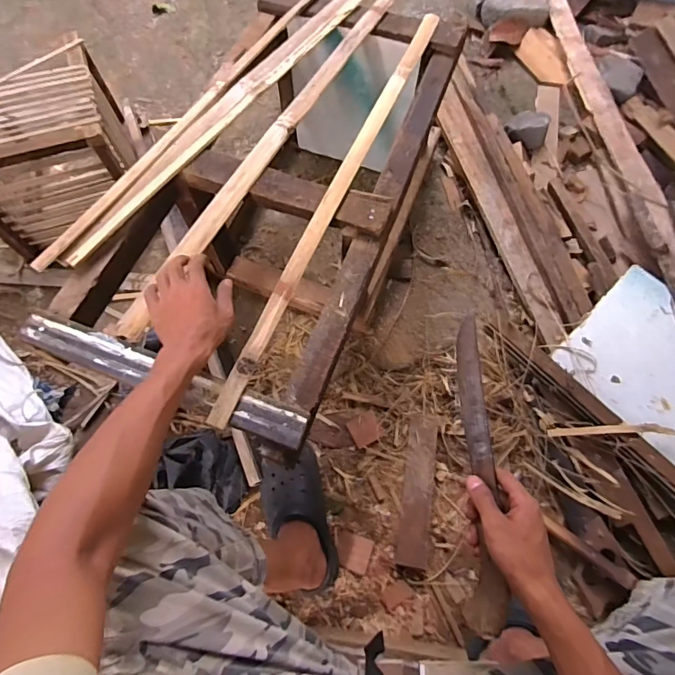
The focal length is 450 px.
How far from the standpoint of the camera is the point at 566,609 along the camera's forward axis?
42.1 cm

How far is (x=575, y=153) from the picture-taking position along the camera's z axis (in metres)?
1.148

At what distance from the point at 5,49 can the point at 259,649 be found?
5.772 ft

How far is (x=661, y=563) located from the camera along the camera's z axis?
81.4 centimetres

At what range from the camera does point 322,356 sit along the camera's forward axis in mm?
618

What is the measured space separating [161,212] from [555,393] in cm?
81.4

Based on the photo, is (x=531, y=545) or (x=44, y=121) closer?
(x=531, y=545)

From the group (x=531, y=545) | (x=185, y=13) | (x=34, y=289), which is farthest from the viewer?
(x=185, y=13)

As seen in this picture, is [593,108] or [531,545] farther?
[593,108]

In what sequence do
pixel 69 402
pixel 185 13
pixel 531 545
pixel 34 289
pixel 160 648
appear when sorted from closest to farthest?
1. pixel 160 648
2. pixel 531 545
3. pixel 69 402
4. pixel 34 289
5. pixel 185 13

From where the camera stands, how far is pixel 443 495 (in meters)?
0.872

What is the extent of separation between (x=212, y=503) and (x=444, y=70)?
33.03 inches

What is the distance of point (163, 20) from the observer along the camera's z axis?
4.594 ft

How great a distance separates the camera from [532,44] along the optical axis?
4.328 feet

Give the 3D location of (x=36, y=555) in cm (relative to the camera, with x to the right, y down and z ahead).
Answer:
(-22.3, 16.1, 33.3)

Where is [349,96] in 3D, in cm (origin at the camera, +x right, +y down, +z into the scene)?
(2.7, -53.1, 99.2)

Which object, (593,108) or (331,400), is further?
(593,108)

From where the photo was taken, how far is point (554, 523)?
83.1 centimetres

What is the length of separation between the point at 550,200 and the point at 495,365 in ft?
1.484

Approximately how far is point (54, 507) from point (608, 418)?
2.846ft

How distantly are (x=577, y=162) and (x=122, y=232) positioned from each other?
3.579ft

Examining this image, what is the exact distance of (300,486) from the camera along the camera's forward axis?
0.822 meters

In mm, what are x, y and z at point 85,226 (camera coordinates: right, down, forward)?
(-370, -164, 661)
